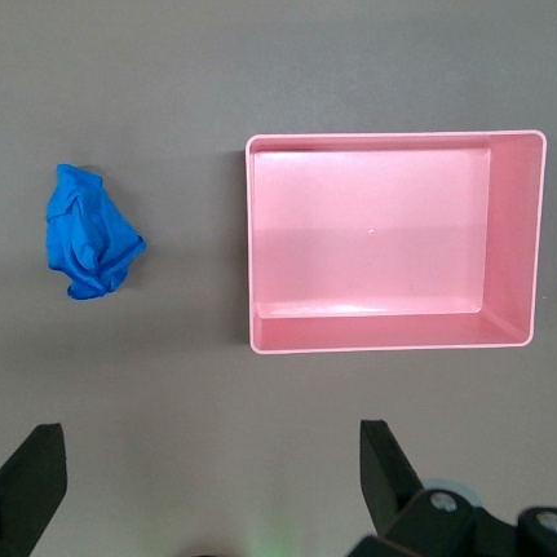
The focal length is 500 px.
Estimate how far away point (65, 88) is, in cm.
60.0
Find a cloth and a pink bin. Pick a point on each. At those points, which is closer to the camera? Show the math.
Cloth: at (92, 243), depth ≈ 57.4 cm
Pink bin: at (393, 241), depth ≈ 63.2 cm
Depths: 57.4 < 63.2
Closer: cloth
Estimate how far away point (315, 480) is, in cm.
68.6
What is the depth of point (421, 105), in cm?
60.4
